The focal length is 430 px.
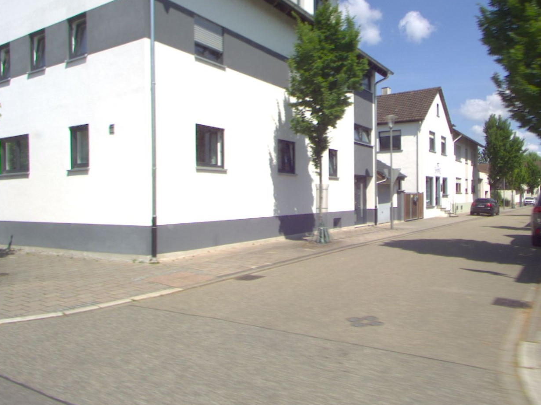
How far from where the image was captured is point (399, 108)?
3109cm

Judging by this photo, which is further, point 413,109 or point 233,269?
point 413,109

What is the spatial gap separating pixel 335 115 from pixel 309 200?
4766 mm

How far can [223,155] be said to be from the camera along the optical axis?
496 inches

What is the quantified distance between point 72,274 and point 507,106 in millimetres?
10467

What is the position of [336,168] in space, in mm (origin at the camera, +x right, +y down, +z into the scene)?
(2869, -1416, 18353)

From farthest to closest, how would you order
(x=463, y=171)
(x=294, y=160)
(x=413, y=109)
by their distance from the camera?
(x=463, y=171) → (x=413, y=109) → (x=294, y=160)

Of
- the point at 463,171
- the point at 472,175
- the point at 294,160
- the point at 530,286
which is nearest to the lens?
the point at 530,286

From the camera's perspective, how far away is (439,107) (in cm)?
3202

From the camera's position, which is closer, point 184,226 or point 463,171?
point 184,226

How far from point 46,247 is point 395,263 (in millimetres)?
9932

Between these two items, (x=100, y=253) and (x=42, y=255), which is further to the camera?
(x=42, y=255)

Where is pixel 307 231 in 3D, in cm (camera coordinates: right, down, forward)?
(143, 104, 1621)

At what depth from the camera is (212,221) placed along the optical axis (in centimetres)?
1210

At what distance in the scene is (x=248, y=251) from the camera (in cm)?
1209

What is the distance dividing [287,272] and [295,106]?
5.83m

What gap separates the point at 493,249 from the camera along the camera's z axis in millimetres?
11754

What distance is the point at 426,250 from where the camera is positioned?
1158cm

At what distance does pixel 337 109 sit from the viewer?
1224 centimetres

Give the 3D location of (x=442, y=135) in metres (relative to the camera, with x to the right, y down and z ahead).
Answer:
(13.43, -5.06, 32.63)

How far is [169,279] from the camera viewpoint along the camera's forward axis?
27.9ft

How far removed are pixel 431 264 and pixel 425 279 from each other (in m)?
1.68

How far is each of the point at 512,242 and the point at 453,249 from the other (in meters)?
3.56
